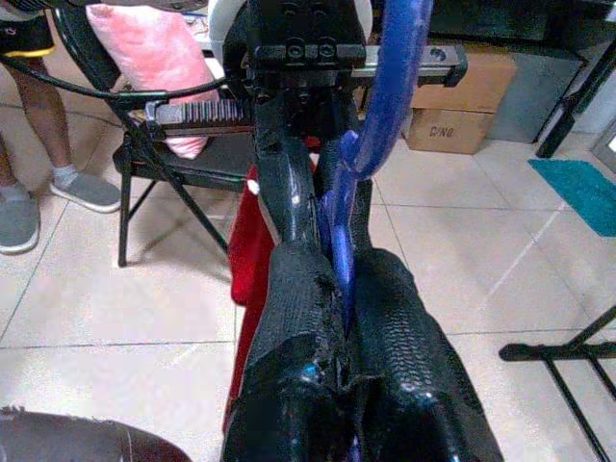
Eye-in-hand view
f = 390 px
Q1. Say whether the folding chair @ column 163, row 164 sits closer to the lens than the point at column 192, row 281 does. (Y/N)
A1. Y

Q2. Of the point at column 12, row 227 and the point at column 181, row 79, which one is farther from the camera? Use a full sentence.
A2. Of the point at column 181, row 79 and the point at column 12, row 227, the more remote from the camera is the point at column 12, row 227.

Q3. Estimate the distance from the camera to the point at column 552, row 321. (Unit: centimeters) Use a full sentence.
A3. The point at column 552, row 321 lies at roughly 99.7cm from the camera.

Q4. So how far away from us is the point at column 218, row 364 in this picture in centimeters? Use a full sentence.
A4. The estimated depth of the point at column 218, row 364 from the camera is 90.4cm.

